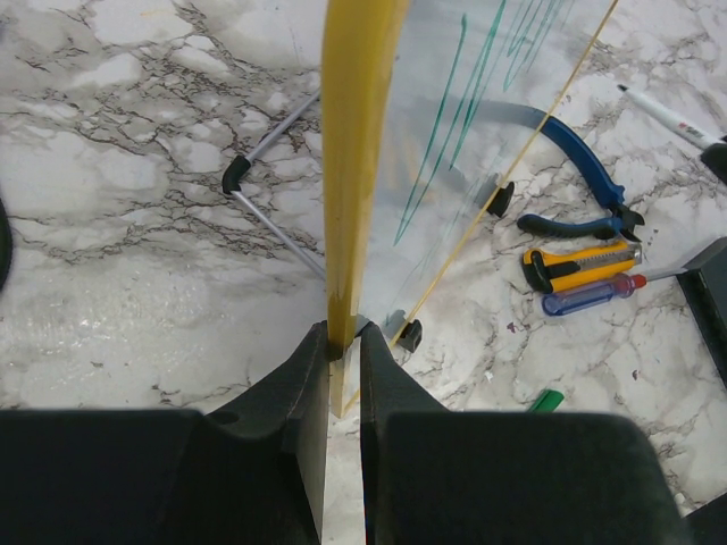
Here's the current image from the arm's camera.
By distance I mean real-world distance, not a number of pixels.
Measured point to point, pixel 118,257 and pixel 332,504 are 20.3 cm apart.
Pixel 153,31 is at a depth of 28.6 cm.
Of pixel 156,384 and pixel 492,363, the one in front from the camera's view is pixel 156,384.
